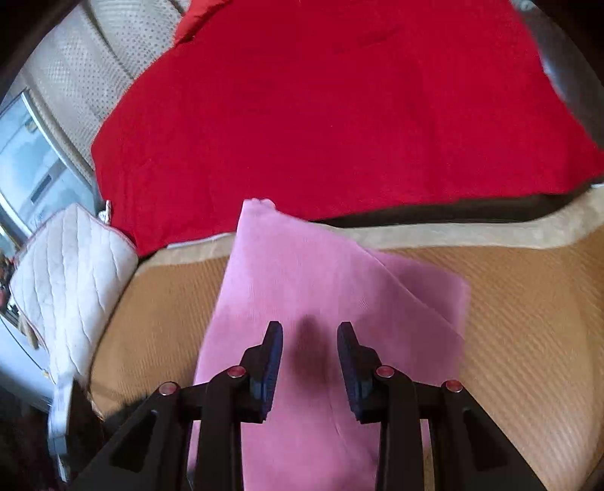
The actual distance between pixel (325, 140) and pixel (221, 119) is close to 21.4 centimeters.
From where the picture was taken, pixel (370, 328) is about 18.7 centimeters away.
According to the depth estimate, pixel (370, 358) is 8.7 centimeters from the camera.
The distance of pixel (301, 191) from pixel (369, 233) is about 12.7 centimeters.
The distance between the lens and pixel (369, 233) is 32.8 centimeters.
